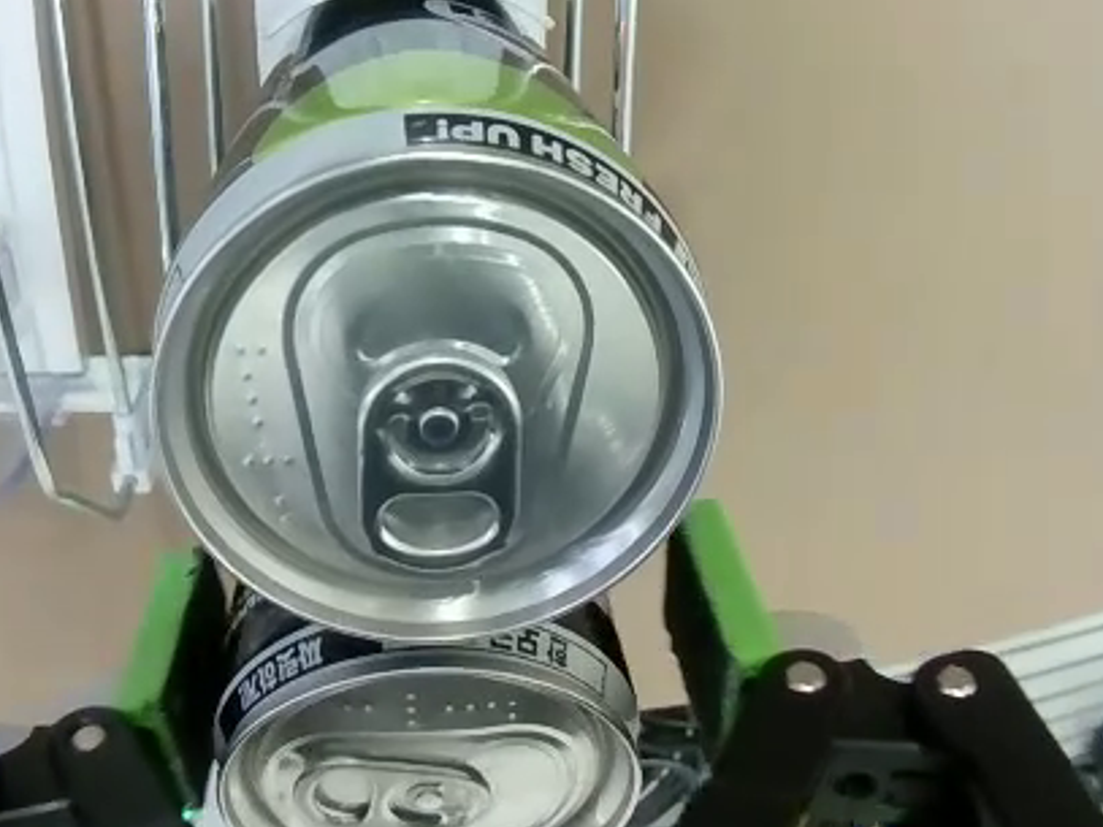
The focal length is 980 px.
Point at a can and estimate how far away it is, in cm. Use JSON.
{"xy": [437, 389], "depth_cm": 9.0}
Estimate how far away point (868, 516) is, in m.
0.284
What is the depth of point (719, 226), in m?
0.243
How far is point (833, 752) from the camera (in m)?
0.094
